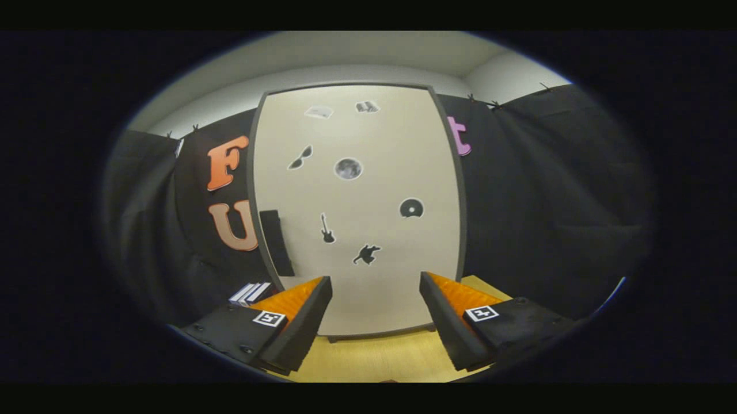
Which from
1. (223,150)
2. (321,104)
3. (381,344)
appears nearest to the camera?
(321,104)

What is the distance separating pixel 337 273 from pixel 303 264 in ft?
0.20

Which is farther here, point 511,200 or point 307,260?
point 511,200

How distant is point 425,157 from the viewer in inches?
11.23

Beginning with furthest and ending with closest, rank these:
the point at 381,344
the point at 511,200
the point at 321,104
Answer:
the point at 511,200 → the point at 381,344 → the point at 321,104

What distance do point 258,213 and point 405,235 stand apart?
242mm

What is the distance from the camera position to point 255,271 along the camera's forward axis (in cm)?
73.4

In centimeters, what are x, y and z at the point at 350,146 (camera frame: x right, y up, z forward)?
(-3.3, 11.9, 26.9)

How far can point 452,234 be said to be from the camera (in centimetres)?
31.1

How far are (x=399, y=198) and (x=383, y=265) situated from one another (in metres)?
0.13

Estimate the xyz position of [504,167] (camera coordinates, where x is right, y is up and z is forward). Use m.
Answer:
(0.784, 0.322, 0.886)

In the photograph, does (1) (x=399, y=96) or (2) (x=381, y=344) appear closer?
(1) (x=399, y=96)

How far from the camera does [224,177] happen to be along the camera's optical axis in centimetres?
66.8

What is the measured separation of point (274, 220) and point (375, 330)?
0.38 meters

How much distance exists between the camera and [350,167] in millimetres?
273

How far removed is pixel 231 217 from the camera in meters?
0.69

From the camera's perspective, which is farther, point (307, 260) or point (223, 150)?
point (223, 150)

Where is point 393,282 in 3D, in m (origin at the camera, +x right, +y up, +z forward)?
(0.039, -0.144, 0.324)

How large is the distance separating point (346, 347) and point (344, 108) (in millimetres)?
703

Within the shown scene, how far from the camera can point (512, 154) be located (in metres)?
0.87

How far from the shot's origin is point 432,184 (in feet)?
0.96

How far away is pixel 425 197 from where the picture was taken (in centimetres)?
29.4

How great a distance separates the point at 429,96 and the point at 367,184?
231mm
